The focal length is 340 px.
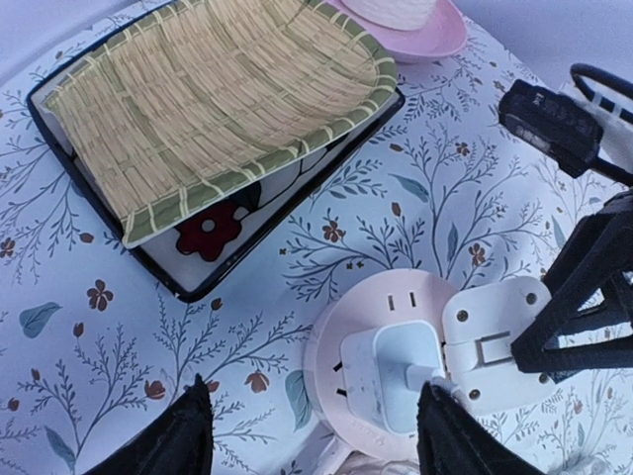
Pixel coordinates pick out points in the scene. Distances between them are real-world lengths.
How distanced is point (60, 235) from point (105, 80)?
0.328ft

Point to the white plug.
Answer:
(391,361)

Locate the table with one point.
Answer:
(148, 327)

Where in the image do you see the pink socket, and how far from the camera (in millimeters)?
(331, 327), 165 millimeters

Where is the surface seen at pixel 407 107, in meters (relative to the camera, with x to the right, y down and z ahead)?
(0.077, -0.102, 0.255)

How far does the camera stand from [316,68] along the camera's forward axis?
221mm

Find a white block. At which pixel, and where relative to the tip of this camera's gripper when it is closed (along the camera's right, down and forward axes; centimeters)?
[495, 341], offset (8.8, 0.1, 4.9)

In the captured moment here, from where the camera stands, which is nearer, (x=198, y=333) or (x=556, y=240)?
(x=198, y=333)

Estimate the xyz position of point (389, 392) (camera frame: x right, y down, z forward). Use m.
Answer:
(0.030, 0.063, 0.121)

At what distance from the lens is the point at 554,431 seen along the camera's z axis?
181mm

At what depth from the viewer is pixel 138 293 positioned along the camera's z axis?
0.547ft

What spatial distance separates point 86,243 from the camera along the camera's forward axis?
0.17 metres

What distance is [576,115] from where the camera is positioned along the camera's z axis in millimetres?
112

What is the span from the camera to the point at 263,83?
0.21 m

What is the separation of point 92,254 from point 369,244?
6.58 inches

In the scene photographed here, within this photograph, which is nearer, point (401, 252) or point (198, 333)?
point (198, 333)

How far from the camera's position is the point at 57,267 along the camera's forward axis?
0.16 metres

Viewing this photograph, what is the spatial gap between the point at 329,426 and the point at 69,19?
1.344 ft

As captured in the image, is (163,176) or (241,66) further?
(241,66)

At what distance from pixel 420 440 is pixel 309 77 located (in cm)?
21.9

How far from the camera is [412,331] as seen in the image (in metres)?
0.13
